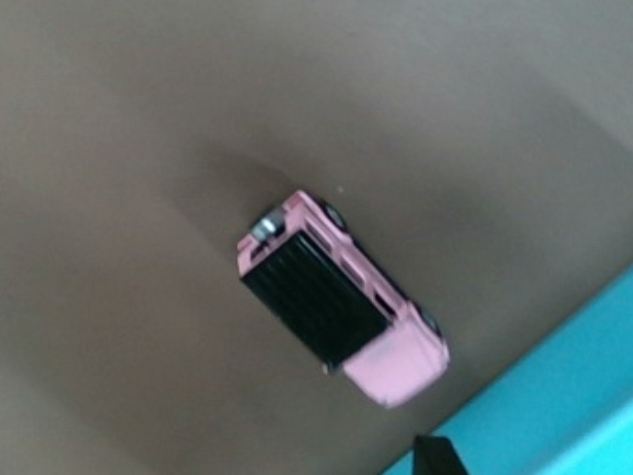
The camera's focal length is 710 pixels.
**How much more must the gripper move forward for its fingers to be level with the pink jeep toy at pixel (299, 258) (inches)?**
7.1in

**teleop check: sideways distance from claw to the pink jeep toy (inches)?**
right: 1.3in

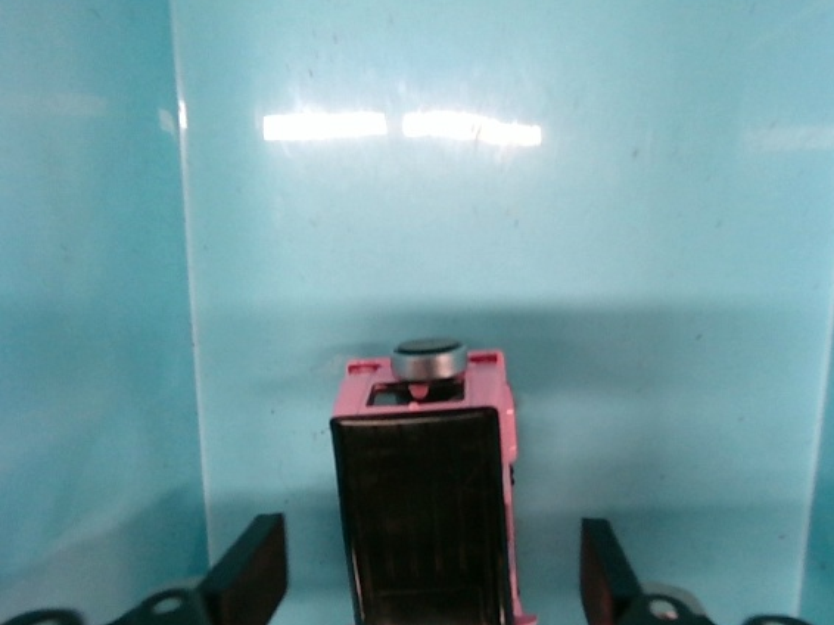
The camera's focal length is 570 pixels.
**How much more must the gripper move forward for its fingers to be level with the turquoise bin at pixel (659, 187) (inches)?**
1.5in

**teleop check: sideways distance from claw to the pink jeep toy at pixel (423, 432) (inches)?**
left: 0.1in

